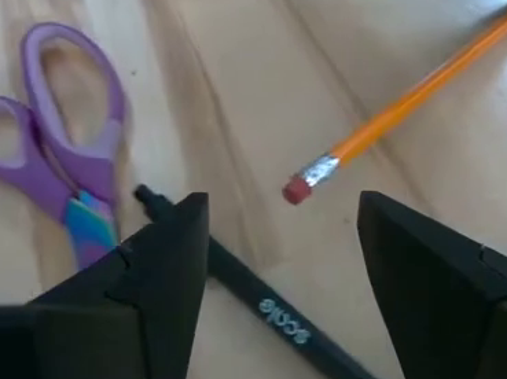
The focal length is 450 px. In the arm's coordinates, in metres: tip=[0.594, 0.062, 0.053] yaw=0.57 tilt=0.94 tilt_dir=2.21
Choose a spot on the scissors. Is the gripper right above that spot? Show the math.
Scissors: at (77, 202)
Where the gripper would land: (296, 281)
Gap right in the image ≈ -0.080 m
Gap up in the image ≈ 0.027 m
Image right, in the arm's axes = (cos(yaw), sin(yaw)) = (cos(0.57), sin(0.57)) = (0.842, 0.540)
Image up, in the arm's axes = (-sin(yaw), cos(yaw)) = (-0.540, 0.842)
Move = gap right * image right + gap up * image up = -0.080 * (0.842, 0.540) + 0.027 * (-0.540, 0.842) = (-0.082, -0.020) m
New position = tip + move = (0.594, 0.062) + (-0.082, -0.020) = (0.512, 0.042) m
Distance to move = sqrt((-0.082)^2 + (-0.020)^2) = 0.084 m
Lined up (within 0.02 m)? 0.084 >= 0.02, so no
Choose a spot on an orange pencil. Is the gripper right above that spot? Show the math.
Orange pencil: at (385, 121)
Where the gripper would land: (296, 281)
Gap right in the image ≈ 0.039 m
Gap up in the image ≈ 0.063 m
Image right, in the arm's axes = (cos(yaw), sin(yaw)) = (cos(0.57), sin(0.57)) = (0.842, 0.540)
Image up, in the arm's axes = (-sin(yaw), cos(yaw)) = (-0.540, 0.842)
Move = gap right * image right + gap up * image up = 0.039 * (0.842, 0.540) + 0.063 * (-0.540, 0.842) = (-0.001, 0.074) m
New position = tip + move = (0.594, 0.062) + (-0.001, 0.074) = (0.593, 0.136) m
Distance to move = sqrt((-0.001)^2 + 0.074^2) = 0.074 m
Lined up (within 0.02 m)? 0.074 >= 0.02, so no
